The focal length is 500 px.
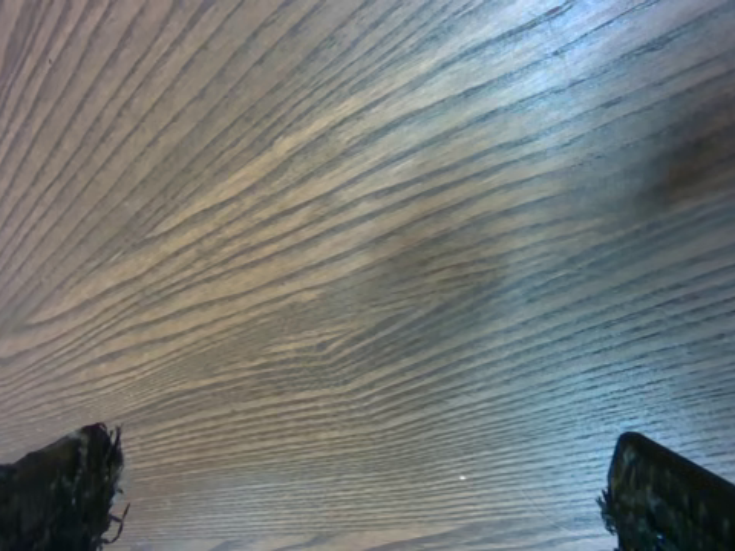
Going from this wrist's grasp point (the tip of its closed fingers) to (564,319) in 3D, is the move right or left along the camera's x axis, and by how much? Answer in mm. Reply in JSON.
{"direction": "right", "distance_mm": 59}

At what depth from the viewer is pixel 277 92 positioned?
166 millimetres

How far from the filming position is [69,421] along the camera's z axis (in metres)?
0.32

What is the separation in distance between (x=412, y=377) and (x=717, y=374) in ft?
0.31

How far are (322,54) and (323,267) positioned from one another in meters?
0.07

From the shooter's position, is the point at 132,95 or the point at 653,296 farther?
the point at 132,95

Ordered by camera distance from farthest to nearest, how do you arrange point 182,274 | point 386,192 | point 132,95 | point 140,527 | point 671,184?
point 140,527 > point 182,274 > point 132,95 > point 386,192 > point 671,184

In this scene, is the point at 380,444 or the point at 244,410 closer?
the point at 380,444

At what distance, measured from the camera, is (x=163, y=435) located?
0.900 feet

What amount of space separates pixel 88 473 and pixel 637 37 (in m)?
0.15

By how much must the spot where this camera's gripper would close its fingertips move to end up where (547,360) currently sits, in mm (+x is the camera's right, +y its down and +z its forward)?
(57, -7, 63)

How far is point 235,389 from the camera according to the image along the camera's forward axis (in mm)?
232

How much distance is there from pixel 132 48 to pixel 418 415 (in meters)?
0.18

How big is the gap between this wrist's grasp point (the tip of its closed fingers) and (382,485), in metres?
0.13

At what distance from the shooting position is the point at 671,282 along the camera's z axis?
134 mm

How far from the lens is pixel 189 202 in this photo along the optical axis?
0.664ft

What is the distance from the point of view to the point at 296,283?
19.3 centimetres

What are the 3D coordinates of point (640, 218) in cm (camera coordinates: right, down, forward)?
(7.3, -1.5, 13.1)

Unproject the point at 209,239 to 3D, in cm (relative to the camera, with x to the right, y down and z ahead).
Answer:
(-6.5, -1.5, 20.5)

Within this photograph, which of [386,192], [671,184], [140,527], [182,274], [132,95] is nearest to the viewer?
[671,184]

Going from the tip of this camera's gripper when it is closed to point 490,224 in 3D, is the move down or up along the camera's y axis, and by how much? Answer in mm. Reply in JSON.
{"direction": "up", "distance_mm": 50}

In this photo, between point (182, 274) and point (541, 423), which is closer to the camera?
point (541, 423)

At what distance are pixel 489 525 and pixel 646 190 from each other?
0.457ft

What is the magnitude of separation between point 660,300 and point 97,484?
141 mm

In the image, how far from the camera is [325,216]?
17.5 cm

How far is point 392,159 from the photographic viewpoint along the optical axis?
157mm

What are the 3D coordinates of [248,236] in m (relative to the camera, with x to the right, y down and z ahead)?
(-0.046, -0.015, 0.194)
